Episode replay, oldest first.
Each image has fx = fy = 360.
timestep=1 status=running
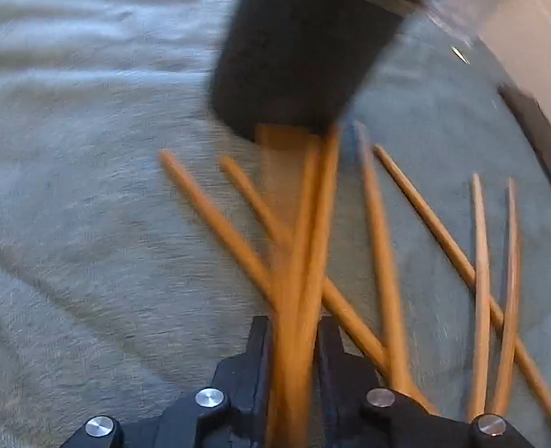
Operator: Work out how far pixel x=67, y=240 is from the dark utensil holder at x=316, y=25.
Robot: ~123mm
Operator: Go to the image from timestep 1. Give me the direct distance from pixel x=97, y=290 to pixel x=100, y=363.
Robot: ~27mm
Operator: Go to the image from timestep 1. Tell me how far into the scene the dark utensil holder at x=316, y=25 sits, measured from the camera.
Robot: ~116mm
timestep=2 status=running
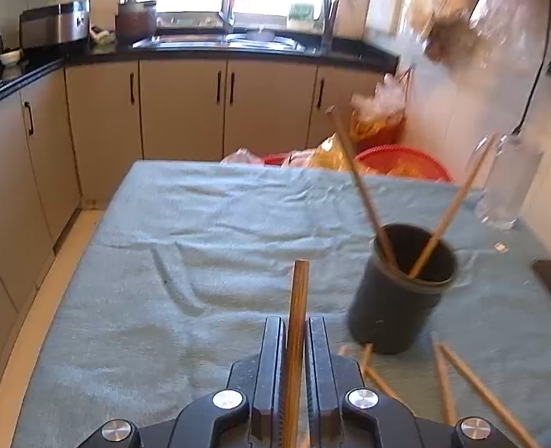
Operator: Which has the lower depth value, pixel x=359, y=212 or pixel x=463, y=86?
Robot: Pixel x=359, y=212
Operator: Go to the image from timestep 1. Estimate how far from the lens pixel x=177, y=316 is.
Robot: ~126mm
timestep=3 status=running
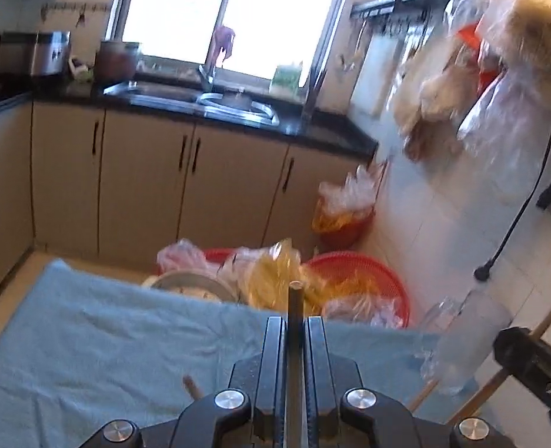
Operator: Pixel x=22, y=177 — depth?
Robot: ~1229mm
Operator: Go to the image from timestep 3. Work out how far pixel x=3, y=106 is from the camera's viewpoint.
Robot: ~967mm
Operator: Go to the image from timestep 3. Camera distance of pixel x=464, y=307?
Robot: ~435mm
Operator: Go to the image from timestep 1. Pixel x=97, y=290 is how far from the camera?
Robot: ~120mm
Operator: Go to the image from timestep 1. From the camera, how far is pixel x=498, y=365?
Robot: ~156mm
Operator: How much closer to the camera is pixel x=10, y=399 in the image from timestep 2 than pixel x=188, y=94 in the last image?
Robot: 727mm
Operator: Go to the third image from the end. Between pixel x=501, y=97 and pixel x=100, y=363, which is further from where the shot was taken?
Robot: Pixel x=501, y=97
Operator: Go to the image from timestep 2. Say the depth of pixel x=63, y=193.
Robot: ~1409mm
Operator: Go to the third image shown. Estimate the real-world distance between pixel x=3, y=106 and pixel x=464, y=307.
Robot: ~1438mm
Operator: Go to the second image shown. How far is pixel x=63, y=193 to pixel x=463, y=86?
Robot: ~1592mm
